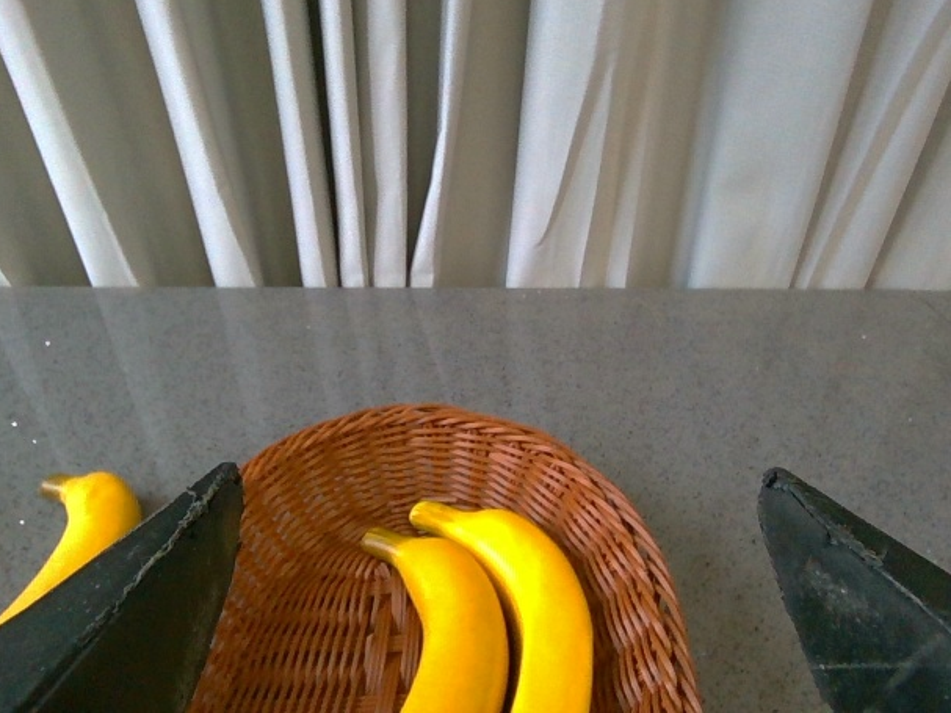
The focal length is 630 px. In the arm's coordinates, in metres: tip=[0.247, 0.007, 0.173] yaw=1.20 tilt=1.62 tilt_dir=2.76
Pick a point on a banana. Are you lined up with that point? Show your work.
Banana: at (82, 525)
Going straight down, the gripper lands: below the picture
Offset right in the picture: about -0.223 m
Offset up in the picture: about 0.186 m
Picture right, in the arm's axes = (cos(yaw), sin(yaw)) = (cos(1.20), sin(1.20)) = (0.362, 0.932)
Picture up, in the arm's axes = (-sin(yaw), cos(yaw)) = (-0.932, 0.362)
Move = offset right * picture right + offset up * picture up = -0.223 * (0.362, 0.932) + 0.186 * (-0.932, 0.362) = (-0.254, -0.141) m
New position = tip + move = (0.247, 0.007) + (-0.254, -0.141) = (-0.007, -0.134) m
Length of the move = sqrt((-0.254)^2 + (-0.141)^2) = 0.291 m
Lined up (within 0.02 m)? 0.291 >= 0.02, so no
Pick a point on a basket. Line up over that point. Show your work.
Basket: at (607, 541)
Going straight down, the gripper lands: below the picture
Offset right in the picture: about 0.066 m
Offset up in the picture: about 0.154 m
Picture right, in the arm's axes = (cos(yaw), sin(yaw)) = (cos(1.20), sin(1.20)) = (0.362, 0.932)
Picture up, in the arm's axes = (-sin(yaw), cos(yaw)) = (-0.932, 0.362)
Move = offset right * picture right + offset up * picture up = 0.066 * (0.362, 0.932) + 0.154 * (-0.932, 0.362) = (-0.120, 0.117) m
New position = tip + move = (0.247, 0.007) + (-0.120, 0.117) = (0.127, 0.124) m
Length of the move = sqrt((-0.120)^2 + 0.117^2) = 0.168 m
Lined up to begin with (within 0.02 m)? 0.168 >= 0.02, so no
